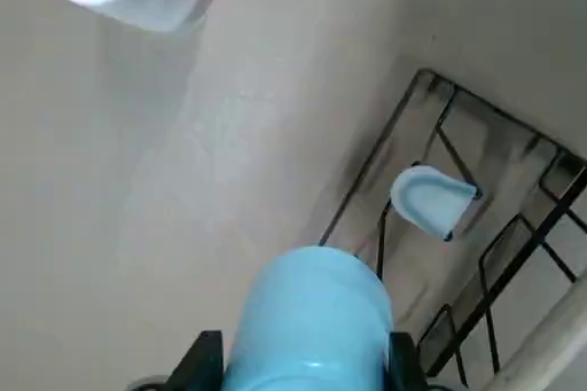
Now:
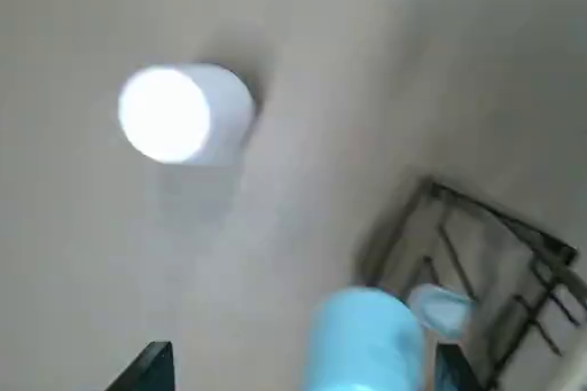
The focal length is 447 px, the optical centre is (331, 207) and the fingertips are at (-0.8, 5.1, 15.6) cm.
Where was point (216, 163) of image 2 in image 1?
[163, 31]
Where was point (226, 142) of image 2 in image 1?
out of view
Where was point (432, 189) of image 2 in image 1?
[430, 82]
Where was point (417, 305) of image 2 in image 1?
[403, 187]
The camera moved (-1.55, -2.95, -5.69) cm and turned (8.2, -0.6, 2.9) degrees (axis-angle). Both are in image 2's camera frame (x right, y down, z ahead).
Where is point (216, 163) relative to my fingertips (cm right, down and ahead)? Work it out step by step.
In image 1: (163, 31)
Lens distortion: small
With the camera's turn undone = (163, 31) rotated by (-8.2, 0.6, -2.9) degrees = (169, 110)
Disparity in y = 110 − 163 = -53 px
Pixels from centre = 110 − 207 = -97 px
Depth = (focal length × move down − pixels from centre × move ahead) / disparity = (447 × (-2.95) − (-97) × (-5.69)) / (-53) = (-1318.65 − 551.93) / (-53) = -1870.58 / (-53) = 35.3 cm
Right of the camera = (x − centre x) × depth / focal length = (216 − 331) × 35.3 / 447 = -9.1 cm
Down from the camera = (y − centre y) × depth / focal length = (163 − 207) × 35.3 / 447 = -3.5 cm
Offset = (right, down, depth) − fingertips = (-9.1, -3.5, 35.3) − (-0.8, 5.1, 15.6) = (-8.3, -8.6, 19.7) cm
Between the fingers? no
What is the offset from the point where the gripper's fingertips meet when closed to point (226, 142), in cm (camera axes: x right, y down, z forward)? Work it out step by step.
In image 1: out of view, so can't triangulate
Depth ≈ 31.2 cm
Right of the camera = (x − centre x) × depth / focal length = (226 − 331) × 31.2 / 447 = -7.3 cm
Down from the camera = (y − centre y) × depth / focal length = (142 − 207) × 31.2 / 447 = -4.5 cm
Offset = (right, down, depth) − fingertips = (-7.3, -4.5, 31.2) − (-0.8, 5.1, 15.6) = (-6.5, -9.6, 15.6) cm
Between the fingers? no
